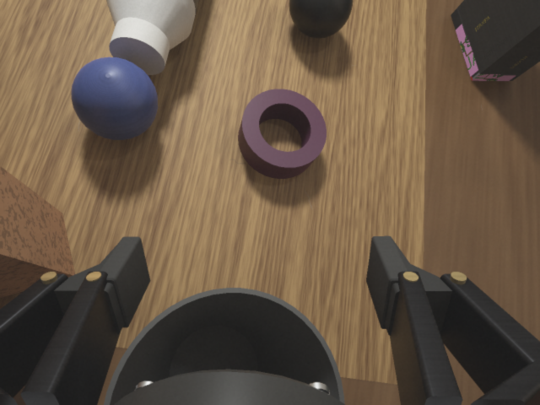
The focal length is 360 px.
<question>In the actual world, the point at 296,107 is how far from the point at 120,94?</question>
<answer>about 3.9 inches</answer>
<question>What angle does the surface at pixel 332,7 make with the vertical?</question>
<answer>about 40 degrees</answer>
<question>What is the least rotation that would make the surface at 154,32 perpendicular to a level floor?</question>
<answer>about 55 degrees</answer>
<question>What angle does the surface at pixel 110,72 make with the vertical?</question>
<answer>about 83 degrees</answer>
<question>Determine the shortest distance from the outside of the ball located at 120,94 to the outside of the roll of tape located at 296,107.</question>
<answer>about 1.9 inches</answer>
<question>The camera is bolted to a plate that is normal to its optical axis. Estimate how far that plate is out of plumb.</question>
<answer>about 69 degrees</answer>
